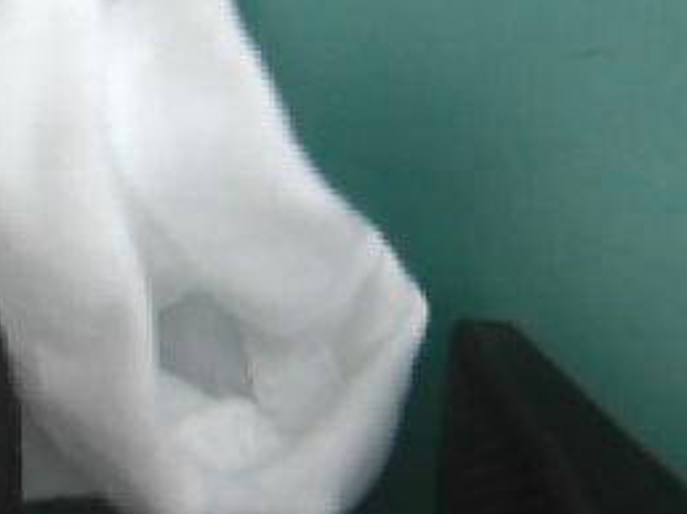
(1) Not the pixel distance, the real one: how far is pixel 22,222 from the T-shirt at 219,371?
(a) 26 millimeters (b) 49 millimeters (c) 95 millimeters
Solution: (a) 26 millimeters
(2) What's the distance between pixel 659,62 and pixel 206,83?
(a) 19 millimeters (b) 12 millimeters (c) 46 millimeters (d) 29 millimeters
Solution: (c) 46 millimeters
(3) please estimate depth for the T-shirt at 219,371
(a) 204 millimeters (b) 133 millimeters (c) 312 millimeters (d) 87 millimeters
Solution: (b) 133 millimeters
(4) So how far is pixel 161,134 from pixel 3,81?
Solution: 16 millimeters
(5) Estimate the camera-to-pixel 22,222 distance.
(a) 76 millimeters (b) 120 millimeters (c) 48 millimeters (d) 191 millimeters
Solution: (b) 120 millimeters
